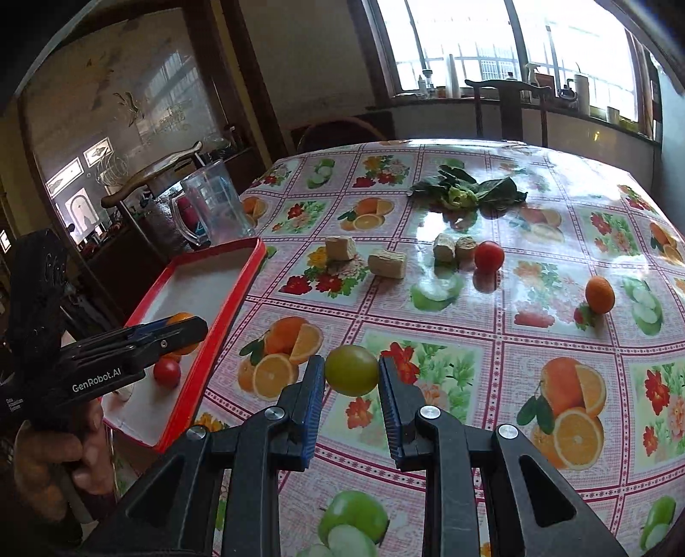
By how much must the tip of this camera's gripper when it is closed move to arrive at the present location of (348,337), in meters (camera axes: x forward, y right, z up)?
(0.096, 0.000, 0.000)

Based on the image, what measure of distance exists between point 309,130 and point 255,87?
20.87 inches

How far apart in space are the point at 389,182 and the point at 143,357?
415 mm

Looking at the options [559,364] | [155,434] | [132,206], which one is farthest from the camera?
[132,206]

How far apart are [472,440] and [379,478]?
0.332ft

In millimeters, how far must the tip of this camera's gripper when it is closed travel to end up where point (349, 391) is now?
18

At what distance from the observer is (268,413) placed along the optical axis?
0.246 feet

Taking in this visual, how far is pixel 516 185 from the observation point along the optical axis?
12.60 inches

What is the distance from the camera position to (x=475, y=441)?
0.065 metres

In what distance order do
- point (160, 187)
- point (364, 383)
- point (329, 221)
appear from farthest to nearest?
point (160, 187) > point (329, 221) > point (364, 383)

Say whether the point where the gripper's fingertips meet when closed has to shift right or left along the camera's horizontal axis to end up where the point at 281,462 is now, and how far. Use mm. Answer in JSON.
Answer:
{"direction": "left", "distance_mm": 20}

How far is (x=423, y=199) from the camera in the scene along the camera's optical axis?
14.25 inches

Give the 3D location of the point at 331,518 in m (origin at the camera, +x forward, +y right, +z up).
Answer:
(0.120, -0.010, -0.138)

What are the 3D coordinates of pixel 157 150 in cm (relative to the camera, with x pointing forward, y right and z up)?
(102.0, -106.5, 81.1)

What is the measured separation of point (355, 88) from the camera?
1.299 metres

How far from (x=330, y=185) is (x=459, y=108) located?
124.1cm

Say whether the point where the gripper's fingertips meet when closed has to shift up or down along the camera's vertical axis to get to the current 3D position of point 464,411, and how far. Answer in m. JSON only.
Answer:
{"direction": "down", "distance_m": 0.041}

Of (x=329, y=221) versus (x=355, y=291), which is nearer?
(x=355, y=291)

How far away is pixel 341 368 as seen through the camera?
0.111 metres

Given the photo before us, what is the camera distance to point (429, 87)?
115.2 centimetres

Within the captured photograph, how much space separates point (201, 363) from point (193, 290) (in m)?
0.183

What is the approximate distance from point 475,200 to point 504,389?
0.251 metres

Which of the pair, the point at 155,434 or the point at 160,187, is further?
the point at 160,187

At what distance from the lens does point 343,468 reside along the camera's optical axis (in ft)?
0.477

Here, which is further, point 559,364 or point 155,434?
point 155,434

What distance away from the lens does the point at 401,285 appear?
0.841 feet

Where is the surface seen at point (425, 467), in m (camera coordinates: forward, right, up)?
(0.063, 0.023, -0.051)
